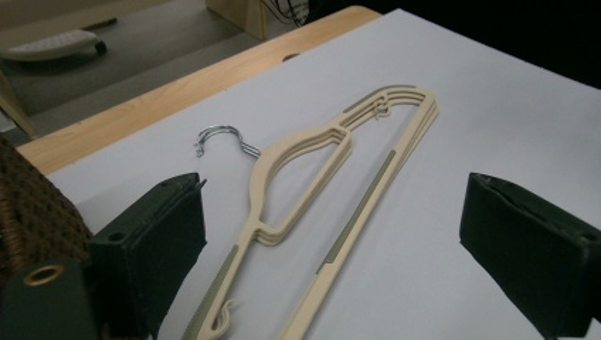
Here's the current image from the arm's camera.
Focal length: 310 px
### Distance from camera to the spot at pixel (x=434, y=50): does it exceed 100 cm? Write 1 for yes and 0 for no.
0

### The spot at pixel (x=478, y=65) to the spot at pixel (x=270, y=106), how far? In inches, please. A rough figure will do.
About 13 in.

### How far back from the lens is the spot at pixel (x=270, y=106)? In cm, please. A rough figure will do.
About 40 cm.

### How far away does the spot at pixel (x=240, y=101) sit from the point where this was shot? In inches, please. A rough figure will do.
About 16 in.

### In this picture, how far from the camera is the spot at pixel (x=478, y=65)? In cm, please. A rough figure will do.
About 47 cm.

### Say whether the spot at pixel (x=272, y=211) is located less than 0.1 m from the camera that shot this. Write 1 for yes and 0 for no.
0

